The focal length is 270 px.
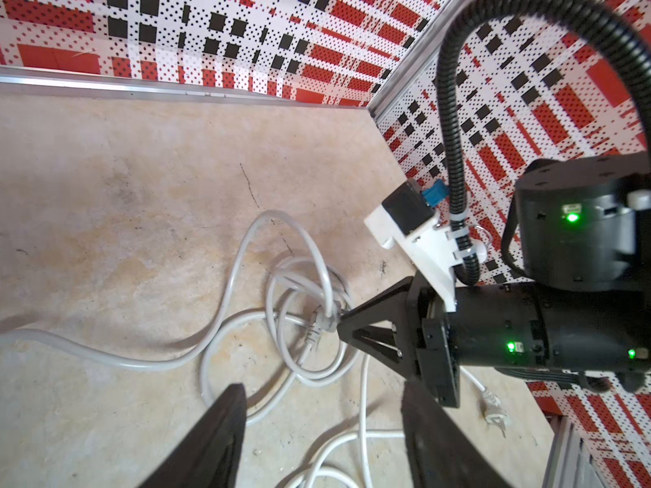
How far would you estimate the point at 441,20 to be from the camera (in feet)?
1.698

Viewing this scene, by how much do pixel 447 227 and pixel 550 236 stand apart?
0.053 m

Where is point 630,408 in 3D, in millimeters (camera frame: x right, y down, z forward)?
(525, 265, 478)

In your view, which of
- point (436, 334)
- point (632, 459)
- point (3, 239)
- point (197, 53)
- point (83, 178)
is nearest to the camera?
point (436, 334)

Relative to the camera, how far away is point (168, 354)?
0.246 meters

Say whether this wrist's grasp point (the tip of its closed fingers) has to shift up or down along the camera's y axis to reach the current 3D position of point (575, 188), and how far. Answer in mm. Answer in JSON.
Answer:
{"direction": "up", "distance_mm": 76}

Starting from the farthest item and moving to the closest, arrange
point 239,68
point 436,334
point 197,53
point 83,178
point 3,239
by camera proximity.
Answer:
point 239,68 > point 197,53 > point 83,178 > point 3,239 > point 436,334

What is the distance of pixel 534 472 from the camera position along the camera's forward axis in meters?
0.436

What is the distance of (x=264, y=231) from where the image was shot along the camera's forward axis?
350 mm

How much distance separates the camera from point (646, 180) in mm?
131

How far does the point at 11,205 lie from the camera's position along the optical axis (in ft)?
0.746

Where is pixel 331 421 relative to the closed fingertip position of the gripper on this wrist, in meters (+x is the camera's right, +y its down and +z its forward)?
(0.007, 0.131, 0.205)

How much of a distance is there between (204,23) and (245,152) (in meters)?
0.160

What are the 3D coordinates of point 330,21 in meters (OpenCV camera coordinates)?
(0.007, -0.334, 0.436)

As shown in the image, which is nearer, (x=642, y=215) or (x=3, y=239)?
(x=642, y=215)

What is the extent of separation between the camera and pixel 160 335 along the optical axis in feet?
0.813

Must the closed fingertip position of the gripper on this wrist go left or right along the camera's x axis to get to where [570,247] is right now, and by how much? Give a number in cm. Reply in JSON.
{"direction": "right", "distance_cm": 13.1}

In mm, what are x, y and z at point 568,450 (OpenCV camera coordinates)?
(441, 352, 504)

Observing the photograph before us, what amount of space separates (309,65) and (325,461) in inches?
21.68

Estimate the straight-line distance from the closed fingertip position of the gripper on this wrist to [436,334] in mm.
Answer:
114

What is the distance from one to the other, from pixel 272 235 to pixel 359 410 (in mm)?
215

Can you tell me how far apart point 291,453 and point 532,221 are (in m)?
0.275

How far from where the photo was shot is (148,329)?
0.245 m

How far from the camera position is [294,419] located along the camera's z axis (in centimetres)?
28.1

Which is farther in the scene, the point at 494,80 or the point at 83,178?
the point at 494,80

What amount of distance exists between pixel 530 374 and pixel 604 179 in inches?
4.76

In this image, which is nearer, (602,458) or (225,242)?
(225,242)
